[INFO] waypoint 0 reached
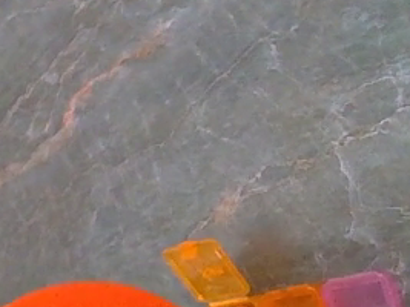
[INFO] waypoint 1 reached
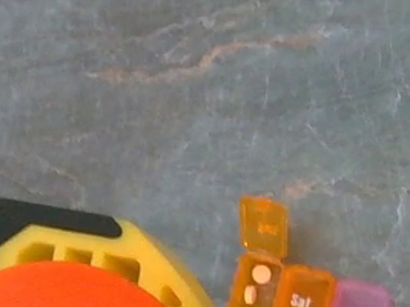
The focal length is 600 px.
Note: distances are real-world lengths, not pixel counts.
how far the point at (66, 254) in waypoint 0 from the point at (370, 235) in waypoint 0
I get 6.8 inches.
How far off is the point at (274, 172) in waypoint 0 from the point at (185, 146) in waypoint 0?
Estimated: 2.0 inches.
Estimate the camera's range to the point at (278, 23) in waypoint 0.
12.1 inches, roughly.
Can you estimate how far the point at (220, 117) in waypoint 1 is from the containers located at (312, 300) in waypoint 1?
My estimate is 5.4 inches.
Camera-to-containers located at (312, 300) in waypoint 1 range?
The containers located at (312, 300) in waypoint 1 sits about 13.7 inches away.
